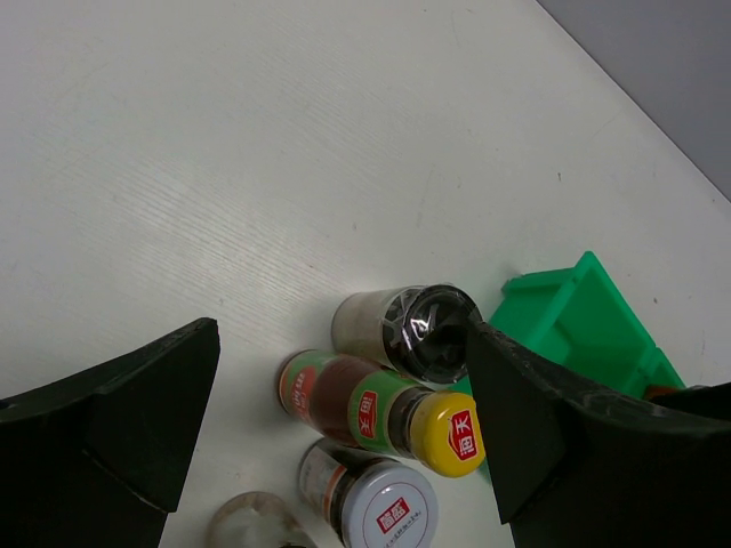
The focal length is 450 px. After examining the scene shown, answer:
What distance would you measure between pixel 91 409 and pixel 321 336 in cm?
27.8

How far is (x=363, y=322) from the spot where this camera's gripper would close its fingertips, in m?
0.162

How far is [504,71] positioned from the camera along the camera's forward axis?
0.467m

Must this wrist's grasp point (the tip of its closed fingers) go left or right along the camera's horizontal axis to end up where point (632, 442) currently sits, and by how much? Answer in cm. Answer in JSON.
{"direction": "right", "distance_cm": 4.1}

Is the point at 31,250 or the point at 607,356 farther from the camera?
the point at 607,356

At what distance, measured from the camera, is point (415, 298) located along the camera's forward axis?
0.886 feet

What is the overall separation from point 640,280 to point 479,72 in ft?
1.020

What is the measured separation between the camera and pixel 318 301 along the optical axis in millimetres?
357

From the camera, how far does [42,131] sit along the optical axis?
11.35 inches

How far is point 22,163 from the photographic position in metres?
0.282

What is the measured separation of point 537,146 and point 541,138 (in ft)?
0.043

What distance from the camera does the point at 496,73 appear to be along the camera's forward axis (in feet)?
1.516

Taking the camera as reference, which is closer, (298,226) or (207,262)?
(207,262)

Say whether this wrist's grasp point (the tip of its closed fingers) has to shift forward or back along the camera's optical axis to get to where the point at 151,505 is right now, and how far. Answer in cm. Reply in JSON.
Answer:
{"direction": "back", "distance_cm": 4.6}

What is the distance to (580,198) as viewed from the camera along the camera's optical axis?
1.641ft

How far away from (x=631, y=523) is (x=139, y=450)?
0.305ft

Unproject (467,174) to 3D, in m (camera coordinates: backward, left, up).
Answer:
(-0.434, -0.107, 0.101)

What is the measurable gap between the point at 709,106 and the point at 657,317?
0.851 ft

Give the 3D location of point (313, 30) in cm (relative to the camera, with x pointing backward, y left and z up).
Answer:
(-37.8, 3.7, 21.1)

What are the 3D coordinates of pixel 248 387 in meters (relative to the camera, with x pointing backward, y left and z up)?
(-0.328, 0.079, -0.080)

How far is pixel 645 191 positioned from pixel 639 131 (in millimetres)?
76

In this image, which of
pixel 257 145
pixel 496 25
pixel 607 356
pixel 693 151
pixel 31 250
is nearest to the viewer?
pixel 31 250

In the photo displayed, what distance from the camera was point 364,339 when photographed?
0.305 metres

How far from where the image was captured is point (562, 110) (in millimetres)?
499

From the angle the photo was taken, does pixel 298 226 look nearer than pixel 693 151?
Yes

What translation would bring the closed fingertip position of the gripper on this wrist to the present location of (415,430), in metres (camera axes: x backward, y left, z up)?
(-0.030, -0.029, -0.044)

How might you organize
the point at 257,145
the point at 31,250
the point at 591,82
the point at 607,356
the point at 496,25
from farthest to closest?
the point at 591,82 > the point at 496,25 > the point at 607,356 > the point at 257,145 > the point at 31,250
